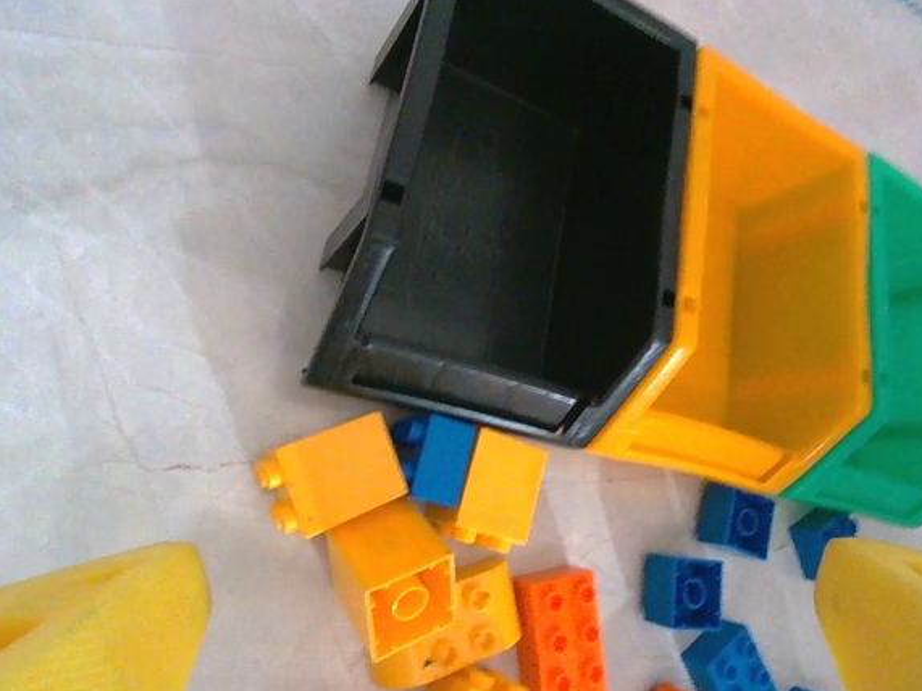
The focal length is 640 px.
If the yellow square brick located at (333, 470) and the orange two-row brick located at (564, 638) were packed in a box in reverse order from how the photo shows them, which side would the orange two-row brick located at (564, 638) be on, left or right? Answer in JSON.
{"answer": "left"}
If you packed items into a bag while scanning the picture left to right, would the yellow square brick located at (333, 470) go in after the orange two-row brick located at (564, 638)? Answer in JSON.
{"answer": "no"}
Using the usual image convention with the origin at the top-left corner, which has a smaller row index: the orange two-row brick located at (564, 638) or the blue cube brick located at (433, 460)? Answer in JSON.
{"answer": "the blue cube brick"}
